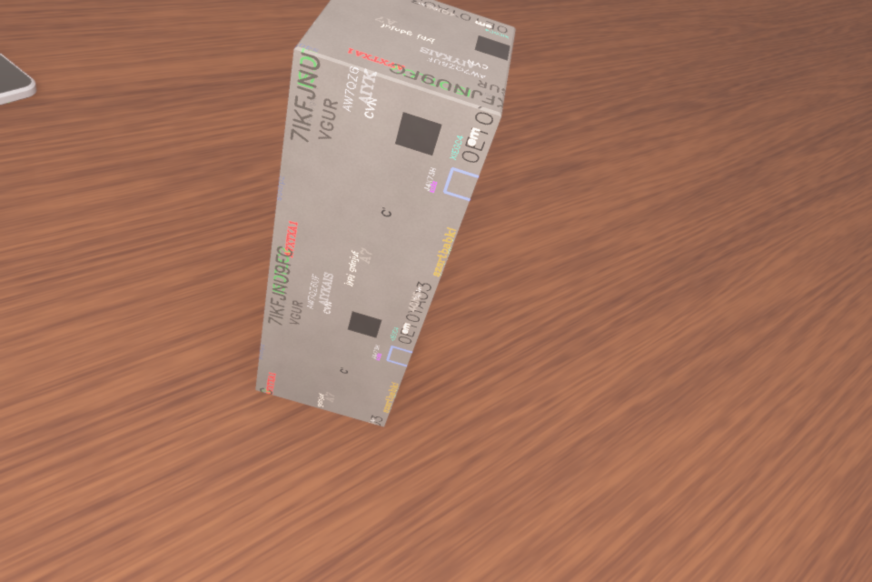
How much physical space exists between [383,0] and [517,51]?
50.2cm

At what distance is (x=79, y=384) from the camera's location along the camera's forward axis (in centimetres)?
31.7

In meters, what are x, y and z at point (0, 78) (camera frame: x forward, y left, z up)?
(0.445, 0.297, 0.145)

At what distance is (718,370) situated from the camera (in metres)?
0.444

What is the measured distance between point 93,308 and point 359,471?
0.550 feet

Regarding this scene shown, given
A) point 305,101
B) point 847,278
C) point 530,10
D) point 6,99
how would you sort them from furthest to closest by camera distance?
point 530,10, point 847,278, point 6,99, point 305,101

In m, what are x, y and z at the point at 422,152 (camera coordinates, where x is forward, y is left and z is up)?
(0.227, 0.005, 0.048)

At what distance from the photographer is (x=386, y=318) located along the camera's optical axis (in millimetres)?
287

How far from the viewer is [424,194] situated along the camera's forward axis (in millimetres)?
239

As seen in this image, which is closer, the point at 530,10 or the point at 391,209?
the point at 391,209

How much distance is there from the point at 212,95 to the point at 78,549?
356 mm

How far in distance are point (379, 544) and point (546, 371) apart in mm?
154

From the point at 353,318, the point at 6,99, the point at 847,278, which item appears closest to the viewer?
the point at 353,318

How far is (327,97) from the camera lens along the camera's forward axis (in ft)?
0.715

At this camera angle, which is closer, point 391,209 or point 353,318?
point 391,209

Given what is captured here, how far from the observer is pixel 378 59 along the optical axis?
0.709 feet

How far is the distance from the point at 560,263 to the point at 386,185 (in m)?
0.266

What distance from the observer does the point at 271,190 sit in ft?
1.481

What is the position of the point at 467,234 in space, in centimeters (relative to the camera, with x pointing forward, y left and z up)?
(47.5, -2.3, 4.1)

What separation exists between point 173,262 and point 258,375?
0.340 feet

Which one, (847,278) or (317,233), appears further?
(847,278)

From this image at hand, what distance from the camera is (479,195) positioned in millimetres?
511

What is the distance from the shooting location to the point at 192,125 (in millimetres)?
478
